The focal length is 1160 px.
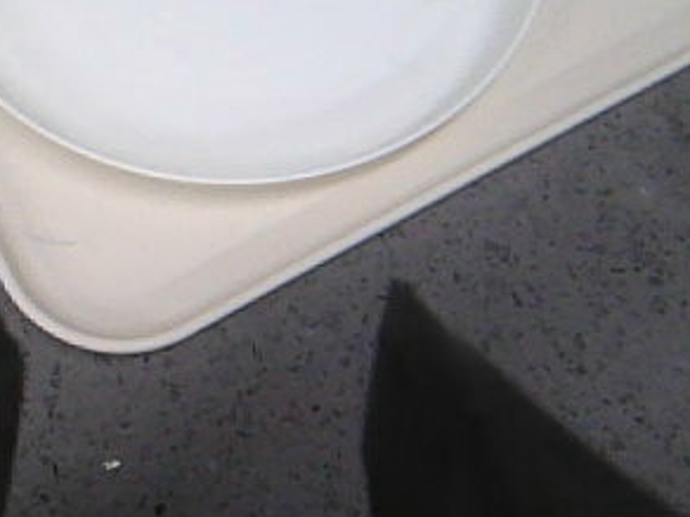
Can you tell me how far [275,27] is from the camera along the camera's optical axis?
1.081 ft

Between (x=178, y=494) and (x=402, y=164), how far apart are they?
0.11 m

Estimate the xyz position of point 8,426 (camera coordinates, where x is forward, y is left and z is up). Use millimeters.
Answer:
(125, 36, -18)

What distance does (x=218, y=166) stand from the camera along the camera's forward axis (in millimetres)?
309

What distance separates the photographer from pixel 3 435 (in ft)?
0.40

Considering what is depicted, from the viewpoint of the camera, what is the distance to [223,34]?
0.33 metres

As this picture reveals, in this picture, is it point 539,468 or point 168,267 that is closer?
point 539,468

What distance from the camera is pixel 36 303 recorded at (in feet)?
0.95

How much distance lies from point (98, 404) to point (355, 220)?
83 millimetres

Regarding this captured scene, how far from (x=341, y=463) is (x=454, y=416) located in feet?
0.63

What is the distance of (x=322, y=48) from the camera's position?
12.93 inches

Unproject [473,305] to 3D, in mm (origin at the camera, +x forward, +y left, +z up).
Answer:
(310, -33, -12)

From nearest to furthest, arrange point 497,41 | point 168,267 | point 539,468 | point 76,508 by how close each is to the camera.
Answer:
point 539,468, point 76,508, point 168,267, point 497,41

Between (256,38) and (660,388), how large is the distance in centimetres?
14.0

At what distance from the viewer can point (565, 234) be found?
0.32 metres

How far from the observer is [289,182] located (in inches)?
12.39

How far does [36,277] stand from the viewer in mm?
295

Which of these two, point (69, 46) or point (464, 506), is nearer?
point (464, 506)

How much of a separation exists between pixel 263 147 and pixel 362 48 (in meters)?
0.04

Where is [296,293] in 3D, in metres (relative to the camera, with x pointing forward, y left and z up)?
(0.304, 0.013, -0.009)

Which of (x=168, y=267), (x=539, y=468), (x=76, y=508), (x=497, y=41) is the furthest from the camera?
(x=497, y=41)

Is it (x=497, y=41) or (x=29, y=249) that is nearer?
(x=29, y=249)

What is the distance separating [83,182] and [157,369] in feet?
0.18
